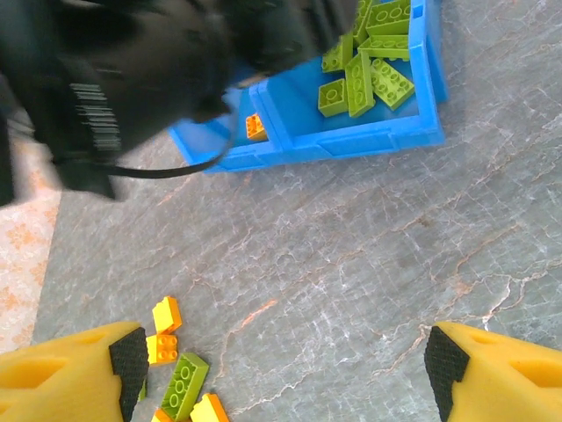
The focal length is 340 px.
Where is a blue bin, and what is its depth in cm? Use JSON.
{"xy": [301, 135], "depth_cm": 35.4}
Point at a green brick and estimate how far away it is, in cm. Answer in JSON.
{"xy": [392, 87], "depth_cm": 36.4}
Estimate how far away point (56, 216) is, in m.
0.76
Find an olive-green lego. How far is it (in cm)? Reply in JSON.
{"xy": [332, 94], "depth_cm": 39.8}
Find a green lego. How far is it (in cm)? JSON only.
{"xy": [186, 382], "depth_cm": 38.8}
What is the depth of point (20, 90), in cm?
11.1
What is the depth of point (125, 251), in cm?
56.8
